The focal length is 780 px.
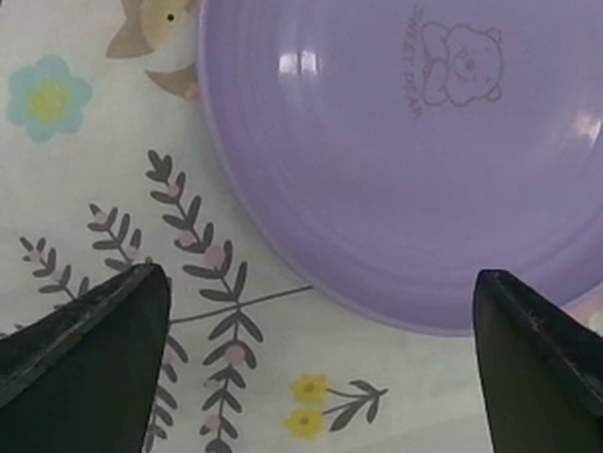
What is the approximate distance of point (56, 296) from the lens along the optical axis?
263 millimetres

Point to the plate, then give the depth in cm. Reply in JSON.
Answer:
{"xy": [458, 44], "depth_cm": 28.3}

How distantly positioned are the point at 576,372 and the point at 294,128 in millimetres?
191

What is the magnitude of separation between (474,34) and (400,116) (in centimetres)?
4.2

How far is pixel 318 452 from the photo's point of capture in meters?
0.294

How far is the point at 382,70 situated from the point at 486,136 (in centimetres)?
4.8

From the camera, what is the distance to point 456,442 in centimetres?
30.8

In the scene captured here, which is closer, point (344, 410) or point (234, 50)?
point (234, 50)

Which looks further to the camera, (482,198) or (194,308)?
(482,198)

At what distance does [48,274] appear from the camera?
26.2 centimetres

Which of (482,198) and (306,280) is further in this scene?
(482,198)

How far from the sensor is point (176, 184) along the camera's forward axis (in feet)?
0.878

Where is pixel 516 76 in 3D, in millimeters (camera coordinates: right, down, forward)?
(82, -57, 290)

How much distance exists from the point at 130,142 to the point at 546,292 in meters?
0.161

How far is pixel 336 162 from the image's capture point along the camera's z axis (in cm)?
27.8

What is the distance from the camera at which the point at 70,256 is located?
0.860 feet

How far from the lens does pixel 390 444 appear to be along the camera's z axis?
0.301m

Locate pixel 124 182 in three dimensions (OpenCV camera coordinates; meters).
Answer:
(-0.058, -0.015, 0.263)
